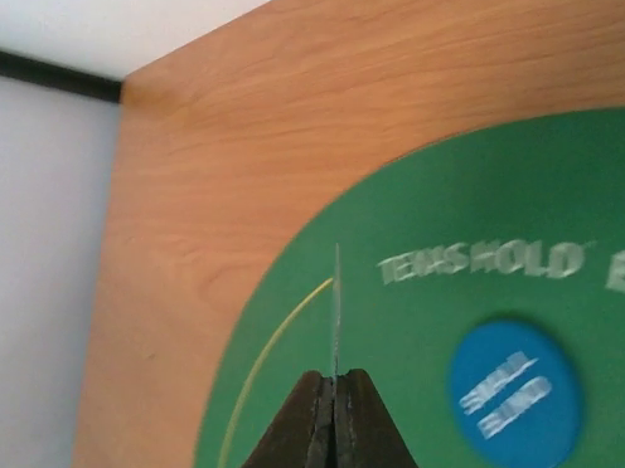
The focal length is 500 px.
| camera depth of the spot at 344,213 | 24 centimetres |
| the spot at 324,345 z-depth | 25 centimetres |
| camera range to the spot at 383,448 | 6 centimetres |
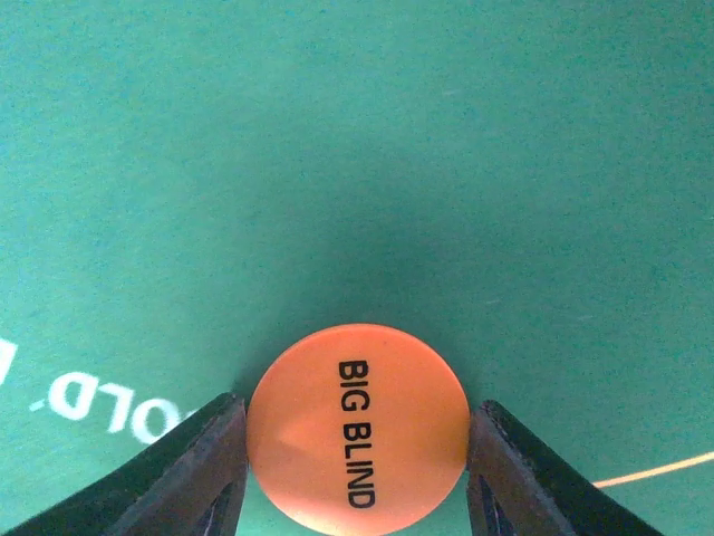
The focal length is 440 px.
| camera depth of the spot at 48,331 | 9 centimetres |
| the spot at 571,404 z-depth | 10 centimetres |
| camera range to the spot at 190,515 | 6 centimetres |
